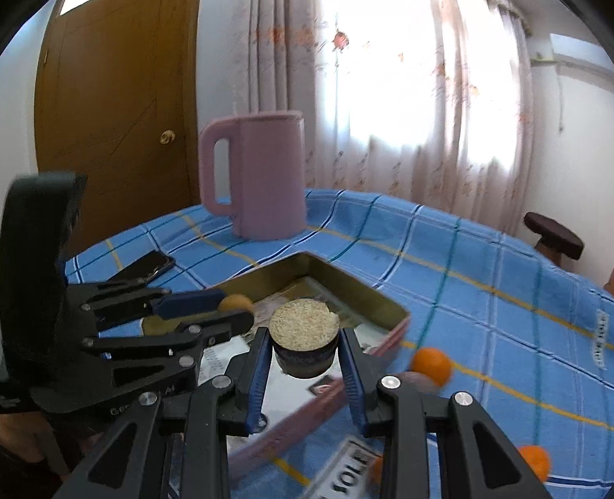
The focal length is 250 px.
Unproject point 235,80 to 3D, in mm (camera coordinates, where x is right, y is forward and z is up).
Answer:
(-257, 737, 629)

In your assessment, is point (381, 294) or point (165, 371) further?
point (381, 294)

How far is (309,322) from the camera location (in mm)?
112

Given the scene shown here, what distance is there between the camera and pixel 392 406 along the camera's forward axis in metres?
0.062

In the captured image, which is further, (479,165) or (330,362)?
(479,165)

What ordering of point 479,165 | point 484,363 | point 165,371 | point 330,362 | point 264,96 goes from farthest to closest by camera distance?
point 479,165 > point 264,96 > point 484,363 > point 330,362 > point 165,371

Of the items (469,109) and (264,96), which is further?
(469,109)

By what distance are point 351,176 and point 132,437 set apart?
1.166 metres

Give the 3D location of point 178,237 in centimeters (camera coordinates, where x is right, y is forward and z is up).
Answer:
(-23.2, 41.0, 2.5)

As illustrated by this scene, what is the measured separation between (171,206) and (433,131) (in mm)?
1357

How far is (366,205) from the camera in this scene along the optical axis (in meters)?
0.435

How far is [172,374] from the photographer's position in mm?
84

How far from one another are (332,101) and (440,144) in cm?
65.1

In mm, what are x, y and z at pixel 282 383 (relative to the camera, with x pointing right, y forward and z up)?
(-20, 183, -110)

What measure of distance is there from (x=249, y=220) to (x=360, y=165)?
860 mm

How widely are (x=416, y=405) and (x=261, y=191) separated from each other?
0.376 metres

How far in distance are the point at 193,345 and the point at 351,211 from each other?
0.381 m

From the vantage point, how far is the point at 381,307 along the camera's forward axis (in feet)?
0.731

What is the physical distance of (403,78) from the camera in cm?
96.5

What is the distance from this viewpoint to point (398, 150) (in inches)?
44.47

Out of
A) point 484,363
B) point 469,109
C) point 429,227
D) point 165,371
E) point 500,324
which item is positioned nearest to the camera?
point 165,371

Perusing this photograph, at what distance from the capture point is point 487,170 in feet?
4.606

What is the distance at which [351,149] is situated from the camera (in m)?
1.053
